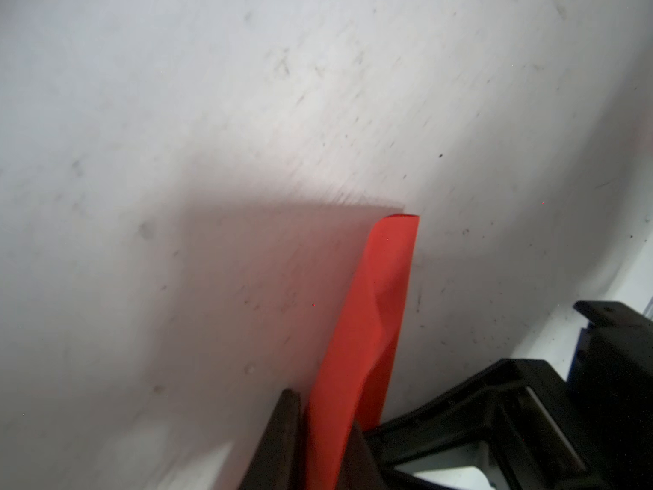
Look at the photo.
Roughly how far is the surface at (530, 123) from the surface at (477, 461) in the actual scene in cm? I get 13.0 cm.
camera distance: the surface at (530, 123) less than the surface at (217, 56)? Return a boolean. false
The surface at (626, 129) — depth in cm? 15.4 cm.
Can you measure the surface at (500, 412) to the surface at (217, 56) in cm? Best guess: 14.3 cm.
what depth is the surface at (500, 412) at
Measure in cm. Maybe 11.3 cm.
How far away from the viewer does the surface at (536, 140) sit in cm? 12.3 cm from the camera.
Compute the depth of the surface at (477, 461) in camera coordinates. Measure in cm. The camera is 12.3 cm from the surface at (477, 461).
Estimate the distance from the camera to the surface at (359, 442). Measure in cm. Roughly 7.2 cm.
